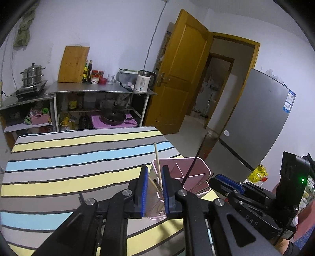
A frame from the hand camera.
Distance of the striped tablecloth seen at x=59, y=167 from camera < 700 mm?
Yes
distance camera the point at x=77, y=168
320 mm
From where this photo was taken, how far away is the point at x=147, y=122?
1679 mm
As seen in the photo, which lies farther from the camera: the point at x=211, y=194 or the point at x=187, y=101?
The point at x=187, y=101
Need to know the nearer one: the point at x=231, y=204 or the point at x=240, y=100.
The point at x=231, y=204
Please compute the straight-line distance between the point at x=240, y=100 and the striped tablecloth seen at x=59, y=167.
1260 mm
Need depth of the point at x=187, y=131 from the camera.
2521 mm
